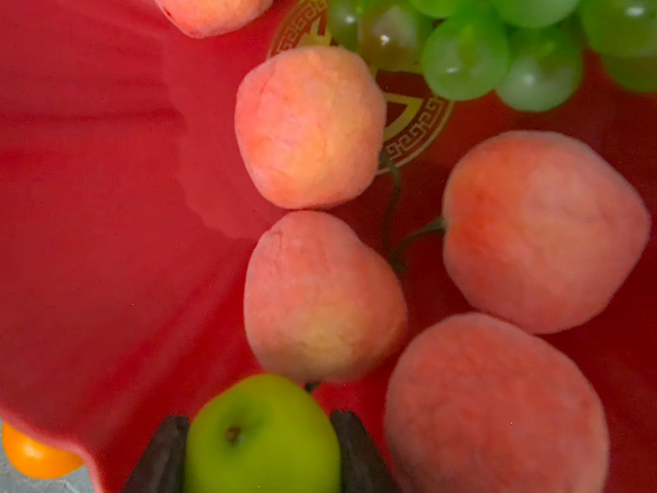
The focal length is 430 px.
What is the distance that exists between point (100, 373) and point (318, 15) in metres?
0.118

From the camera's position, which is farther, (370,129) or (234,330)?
(234,330)

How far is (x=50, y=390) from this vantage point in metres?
0.105

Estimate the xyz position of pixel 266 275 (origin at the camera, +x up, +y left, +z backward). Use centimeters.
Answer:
(-0.6, 1.6, -10.7)

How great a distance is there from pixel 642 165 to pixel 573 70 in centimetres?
3.6

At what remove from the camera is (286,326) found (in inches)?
3.98

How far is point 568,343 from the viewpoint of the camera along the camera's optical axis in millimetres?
121

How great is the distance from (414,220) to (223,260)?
61mm

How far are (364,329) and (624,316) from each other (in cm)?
6.4

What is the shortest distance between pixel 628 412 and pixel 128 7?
0.562 ft

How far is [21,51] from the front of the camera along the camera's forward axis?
113mm

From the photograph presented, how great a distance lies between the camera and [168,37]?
13.7 centimetres

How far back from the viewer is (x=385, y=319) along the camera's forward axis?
0.104 m

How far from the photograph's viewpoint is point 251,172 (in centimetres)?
10.8

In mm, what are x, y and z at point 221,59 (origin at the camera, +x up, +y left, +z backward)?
(60, 37, -137)

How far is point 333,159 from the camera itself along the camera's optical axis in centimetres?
10.2

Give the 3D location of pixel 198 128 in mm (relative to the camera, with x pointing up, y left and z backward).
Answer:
(38, 45, -141)

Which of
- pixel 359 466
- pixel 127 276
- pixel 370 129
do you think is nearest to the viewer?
pixel 359 466

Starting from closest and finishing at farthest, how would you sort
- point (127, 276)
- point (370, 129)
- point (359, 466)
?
point (359, 466), point (370, 129), point (127, 276)

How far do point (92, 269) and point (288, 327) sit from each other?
0.066 meters

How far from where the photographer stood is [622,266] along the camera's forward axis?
0.101 m

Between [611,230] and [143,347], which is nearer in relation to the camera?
[611,230]

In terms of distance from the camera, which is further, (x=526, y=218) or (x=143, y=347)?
(x=143, y=347)
